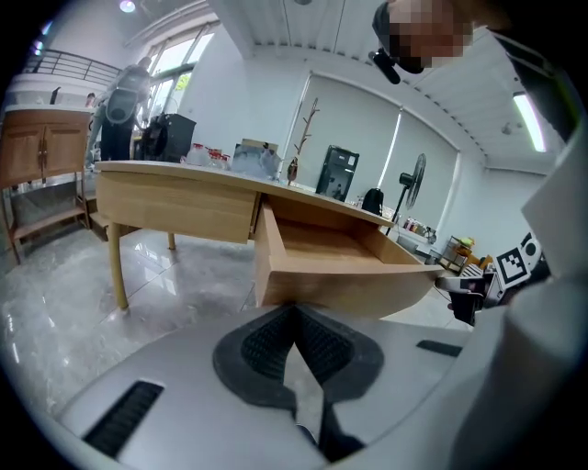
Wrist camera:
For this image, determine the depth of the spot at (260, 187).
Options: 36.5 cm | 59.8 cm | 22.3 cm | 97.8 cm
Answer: 22.3 cm
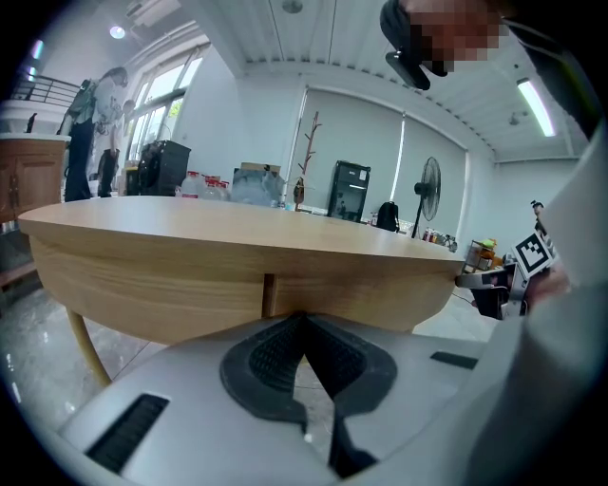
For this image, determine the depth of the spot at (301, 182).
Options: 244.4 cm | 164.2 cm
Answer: 164.2 cm
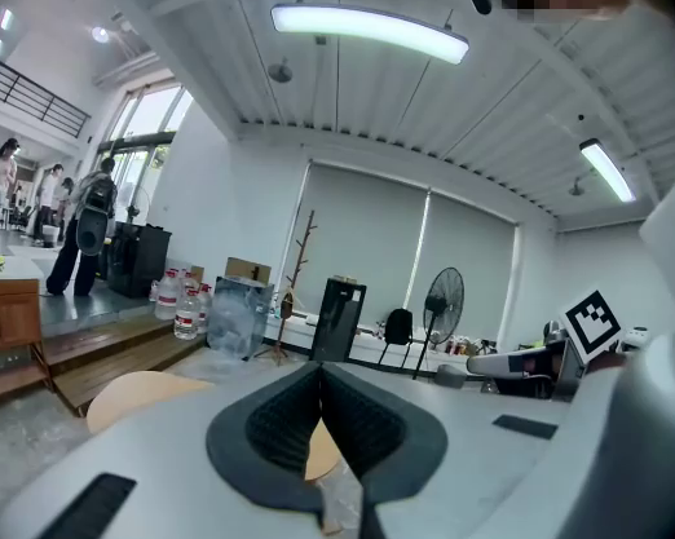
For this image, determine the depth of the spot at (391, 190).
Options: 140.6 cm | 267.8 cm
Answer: 267.8 cm
